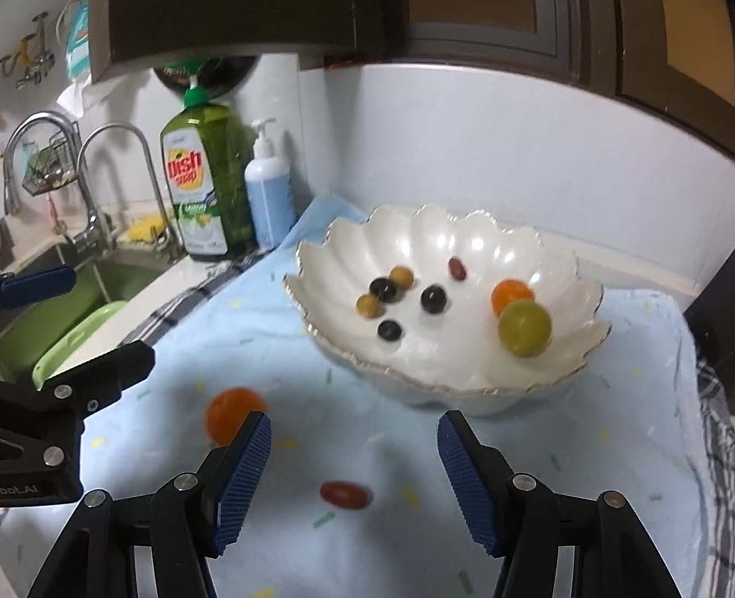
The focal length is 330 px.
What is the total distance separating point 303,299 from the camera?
0.854ft

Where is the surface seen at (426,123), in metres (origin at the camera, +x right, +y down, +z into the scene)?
(0.070, -0.207, 0.352)

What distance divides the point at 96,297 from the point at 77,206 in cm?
37.4

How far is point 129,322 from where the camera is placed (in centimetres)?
33.3

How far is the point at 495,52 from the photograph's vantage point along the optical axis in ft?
1.222

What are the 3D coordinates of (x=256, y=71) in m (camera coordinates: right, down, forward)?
(-0.148, -0.318, 0.366)

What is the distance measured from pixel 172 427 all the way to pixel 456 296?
0.298m

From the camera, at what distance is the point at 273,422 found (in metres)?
0.228

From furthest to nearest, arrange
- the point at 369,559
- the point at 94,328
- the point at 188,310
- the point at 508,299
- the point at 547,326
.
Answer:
the point at 94,328 > the point at 188,310 > the point at 508,299 > the point at 547,326 > the point at 369,559

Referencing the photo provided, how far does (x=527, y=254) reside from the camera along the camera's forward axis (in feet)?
1.115

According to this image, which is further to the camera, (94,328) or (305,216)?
(94,328)

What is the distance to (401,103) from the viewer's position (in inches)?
13.64

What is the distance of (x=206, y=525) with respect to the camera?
0.058 m

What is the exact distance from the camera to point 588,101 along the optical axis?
0.861 feet

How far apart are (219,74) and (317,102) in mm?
156

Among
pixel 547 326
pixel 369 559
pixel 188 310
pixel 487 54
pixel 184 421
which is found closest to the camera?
pixel 369 559

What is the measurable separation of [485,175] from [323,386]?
30.0cm

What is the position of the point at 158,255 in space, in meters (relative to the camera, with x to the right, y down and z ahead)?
(-0.334, -0.076, 0.458)

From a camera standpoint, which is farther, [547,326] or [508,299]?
[508,299]

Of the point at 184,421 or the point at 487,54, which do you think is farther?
the point at 487,54

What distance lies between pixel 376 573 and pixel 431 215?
363 mm

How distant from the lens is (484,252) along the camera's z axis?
1.219 ft

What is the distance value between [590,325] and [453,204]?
0.763ft
